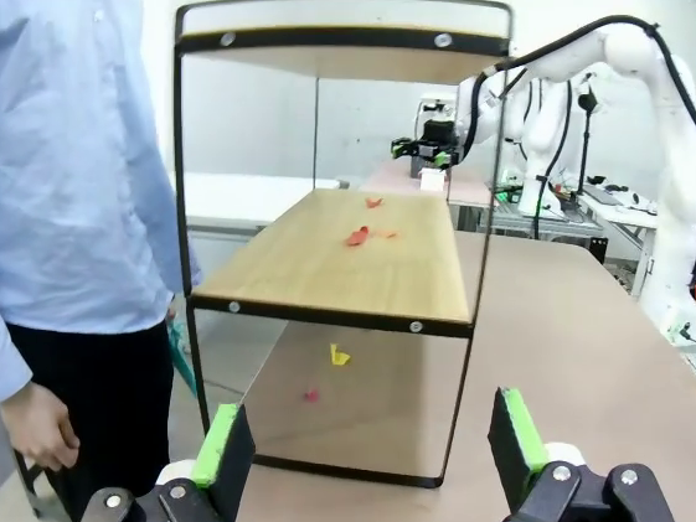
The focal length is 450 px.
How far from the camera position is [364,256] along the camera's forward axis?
0.400 m

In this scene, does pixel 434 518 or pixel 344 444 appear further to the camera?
pixel 344 444

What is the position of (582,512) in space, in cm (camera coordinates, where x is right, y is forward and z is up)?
(5.5, 8.2, -5.7)

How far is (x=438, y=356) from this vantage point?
0.546 metres

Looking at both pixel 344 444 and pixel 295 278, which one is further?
pixel 344 444

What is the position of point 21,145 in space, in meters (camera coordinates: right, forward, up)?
(-0.351, 0.384, 0.128)

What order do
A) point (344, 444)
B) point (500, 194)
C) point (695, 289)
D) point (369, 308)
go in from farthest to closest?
point (500, 194)
point (695, 289)
point (344, 444)
point (369, 308)

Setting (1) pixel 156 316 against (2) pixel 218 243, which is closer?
(1) pixel 156 316

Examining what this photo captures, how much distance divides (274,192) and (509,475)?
4.399 ft

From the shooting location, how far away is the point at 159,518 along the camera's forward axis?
85mm

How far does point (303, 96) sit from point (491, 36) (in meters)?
3.459

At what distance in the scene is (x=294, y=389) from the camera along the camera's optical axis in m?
0.471

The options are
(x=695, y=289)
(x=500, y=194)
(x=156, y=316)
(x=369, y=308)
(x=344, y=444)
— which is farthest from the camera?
(x=500, y=194)

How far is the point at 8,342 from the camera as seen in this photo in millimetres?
371

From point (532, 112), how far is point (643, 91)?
1513 millimetres

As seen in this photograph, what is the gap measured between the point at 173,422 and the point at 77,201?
55.24 inches

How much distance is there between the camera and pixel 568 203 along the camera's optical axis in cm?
217.1

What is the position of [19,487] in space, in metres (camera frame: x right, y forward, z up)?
(-1.158, 1.131, -0.797)

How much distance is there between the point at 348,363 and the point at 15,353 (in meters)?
0.384

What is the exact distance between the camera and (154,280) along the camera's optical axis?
0.608 meters

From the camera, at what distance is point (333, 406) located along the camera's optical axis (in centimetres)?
45.1

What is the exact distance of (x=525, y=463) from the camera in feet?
0.324

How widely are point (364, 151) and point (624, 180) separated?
7.378 ft
